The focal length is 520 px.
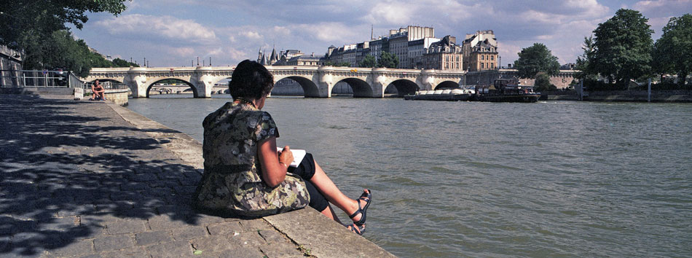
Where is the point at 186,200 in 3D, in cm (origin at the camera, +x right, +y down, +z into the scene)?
(-110, 50, 359)

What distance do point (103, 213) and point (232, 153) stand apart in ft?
3.18

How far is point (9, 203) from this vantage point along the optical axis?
10.9 ft

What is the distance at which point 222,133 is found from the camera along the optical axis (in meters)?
3.00

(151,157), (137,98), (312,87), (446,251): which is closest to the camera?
(446,251)

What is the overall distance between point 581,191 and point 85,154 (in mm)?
6087

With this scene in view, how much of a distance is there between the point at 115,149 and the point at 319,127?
11341mm

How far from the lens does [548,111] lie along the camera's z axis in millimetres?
28109

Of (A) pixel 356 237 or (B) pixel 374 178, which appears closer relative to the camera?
(A) pixel 356 237

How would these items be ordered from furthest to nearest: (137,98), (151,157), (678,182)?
(137,98), (678,182), (151,157)

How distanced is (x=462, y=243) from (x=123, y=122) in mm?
8106

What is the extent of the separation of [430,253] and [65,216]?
2.70m

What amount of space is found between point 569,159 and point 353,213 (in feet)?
24.1

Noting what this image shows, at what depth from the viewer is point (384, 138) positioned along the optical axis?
44.9ft

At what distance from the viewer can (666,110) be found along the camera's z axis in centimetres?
2828

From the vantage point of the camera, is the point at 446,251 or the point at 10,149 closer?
the point at 446,251

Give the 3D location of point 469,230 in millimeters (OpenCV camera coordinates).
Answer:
(1175, 967, 4930)

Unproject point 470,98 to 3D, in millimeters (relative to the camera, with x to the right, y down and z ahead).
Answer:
(12077, -2922, 50094)

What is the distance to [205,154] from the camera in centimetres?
312

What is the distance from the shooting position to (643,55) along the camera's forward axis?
4319cm

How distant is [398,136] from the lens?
14141mm

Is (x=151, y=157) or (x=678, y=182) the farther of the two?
(x=678, y=182)

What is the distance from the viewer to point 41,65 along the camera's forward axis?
130 ft
